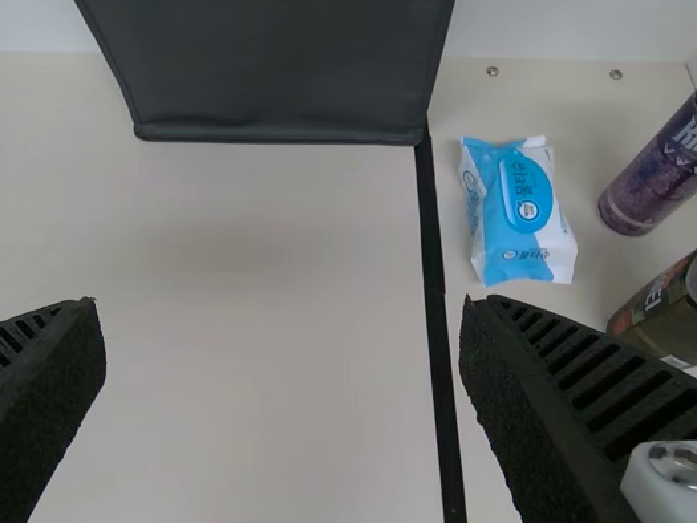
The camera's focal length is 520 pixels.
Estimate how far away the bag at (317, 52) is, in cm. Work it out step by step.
Real size ≈ 28.9 cm
Endpoints: (104, 52), (441, 52)
Apparent size = 441 − 104 = 337 px
Distance from the camera = focal length × real size / apparent size = 520 × 28.9 / 337 = 44.6 cm
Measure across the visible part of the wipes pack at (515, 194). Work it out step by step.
Real size ≈ 12.5 cm
Endpoints: (509, 144), (527, 277)
Apparent size = √((527 − 509)² + (277 − 144)²) = 134 px
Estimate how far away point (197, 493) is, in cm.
40.0
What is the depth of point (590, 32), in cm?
56.4
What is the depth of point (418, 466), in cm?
41.1
